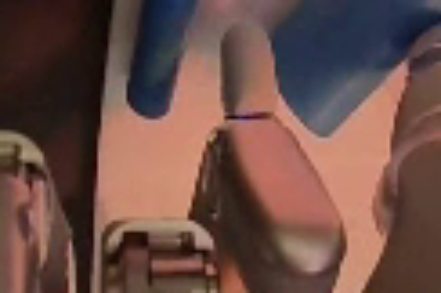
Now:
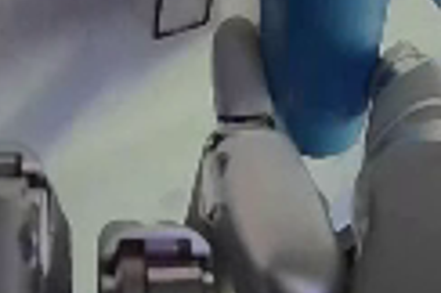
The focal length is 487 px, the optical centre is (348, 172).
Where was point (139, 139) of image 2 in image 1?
[345, 173]
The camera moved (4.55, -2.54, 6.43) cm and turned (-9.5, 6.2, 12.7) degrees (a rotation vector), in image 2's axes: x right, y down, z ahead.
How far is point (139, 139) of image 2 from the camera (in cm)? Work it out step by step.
Same point in image 1: (345, 173)
Lens distortion: too large to triangulate
Depth: about 16.9 cm
